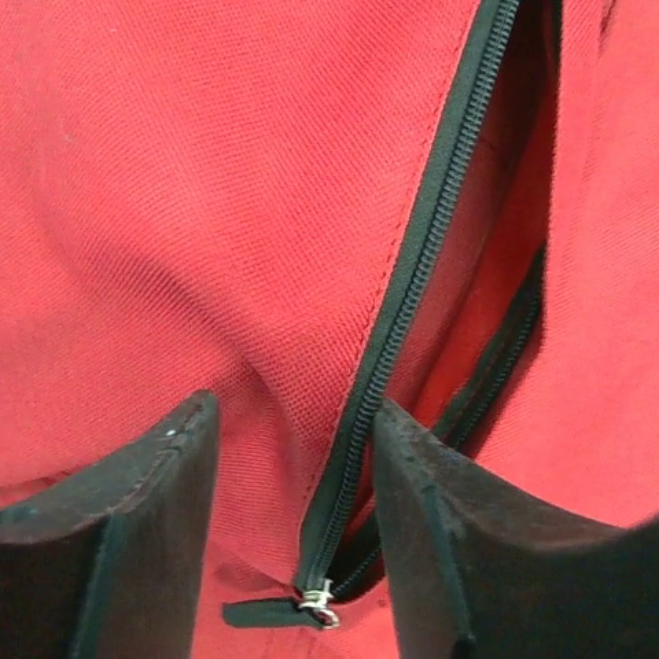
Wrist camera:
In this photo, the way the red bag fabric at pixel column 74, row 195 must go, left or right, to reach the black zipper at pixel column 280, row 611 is right.
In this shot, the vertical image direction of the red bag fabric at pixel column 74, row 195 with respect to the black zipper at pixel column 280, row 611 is up.
